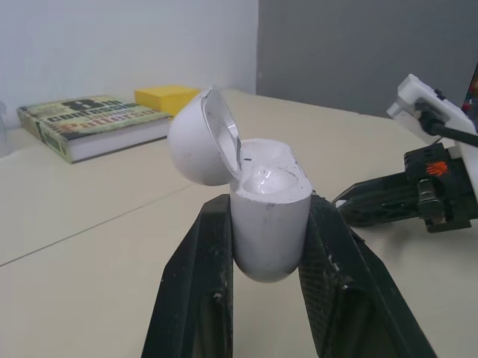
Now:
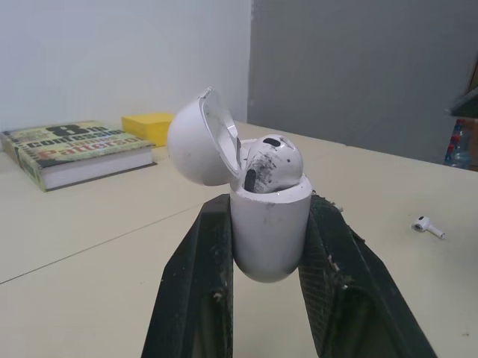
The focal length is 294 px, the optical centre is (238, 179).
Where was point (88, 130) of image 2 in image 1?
[103, 104]
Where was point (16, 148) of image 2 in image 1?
[37, 122]
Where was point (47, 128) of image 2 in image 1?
[62, 103]
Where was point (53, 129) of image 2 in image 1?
[68, 104]
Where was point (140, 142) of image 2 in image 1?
[157, 113]
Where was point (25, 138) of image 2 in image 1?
[44, 113]
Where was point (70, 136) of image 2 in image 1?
[87, 110]
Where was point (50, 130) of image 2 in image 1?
[66, 104]
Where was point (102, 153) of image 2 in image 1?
[122, 125]
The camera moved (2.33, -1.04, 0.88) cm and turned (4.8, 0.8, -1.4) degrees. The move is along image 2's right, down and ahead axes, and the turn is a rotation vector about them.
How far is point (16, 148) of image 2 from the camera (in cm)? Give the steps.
In image 1: (37, 122)
Lens distortion: small
Corrected for the turn = (37, 122) rotated by (-4.8, -0.8, 1.4) degrees = (35, 142)
Disparity in x = 35 − 16 = 19 px
Pixels from centre = 35 − 238 = -203 px
Depth = (focal length × move right − pixels from centre × move ahead) / disparity = (294 × 2.33 − (-203) × 0.88) / 19 = (685.02 − (-178.64)) / 19 = 863.66 / 19 = 45.5 cm
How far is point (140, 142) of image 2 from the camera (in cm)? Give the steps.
In image 1: (157, 113)
Lens distortion: small
Corrected for the turn = (157, 113) rotated by (-4.8, -0.8, 1.4) degrees = (155, 136)
Disparity in x = 155 − 140 = 15 px
Pixels from centre = 155 − 238 = -83 px
Depth = (focal length × move right − pixels from centre × move ahead) / disparity = (294 × 2.33 − (-83) × 0.88) / 15 = (685.02 − (-73.04)) / 15 = 758.06 / 15 = 50.5 cm
